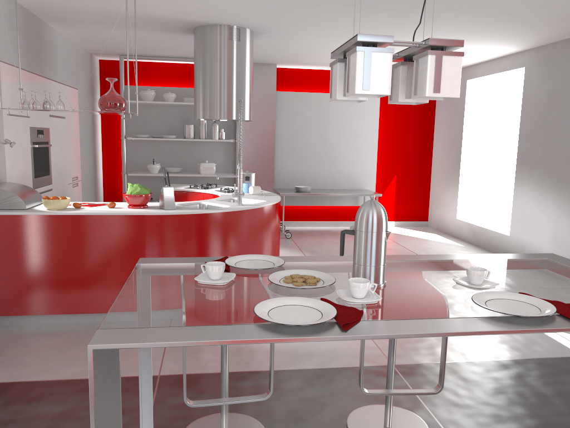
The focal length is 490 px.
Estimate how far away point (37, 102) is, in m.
3.79
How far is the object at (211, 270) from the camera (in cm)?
157.0
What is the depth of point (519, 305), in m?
1.37
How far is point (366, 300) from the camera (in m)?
1.42
